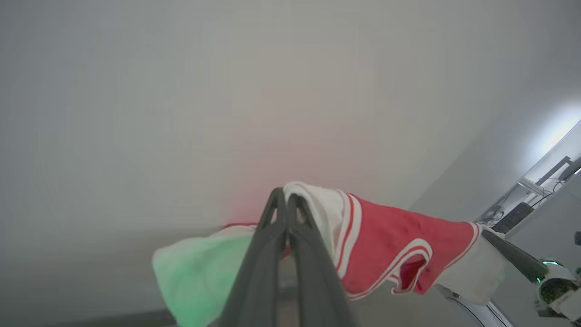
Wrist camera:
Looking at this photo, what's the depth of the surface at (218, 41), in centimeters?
17.1
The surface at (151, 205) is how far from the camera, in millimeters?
226
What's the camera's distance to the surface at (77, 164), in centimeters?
18.4
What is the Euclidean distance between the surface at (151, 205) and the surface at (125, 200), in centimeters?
2.3
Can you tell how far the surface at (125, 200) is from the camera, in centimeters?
21.2
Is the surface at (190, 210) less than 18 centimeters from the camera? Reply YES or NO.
NO
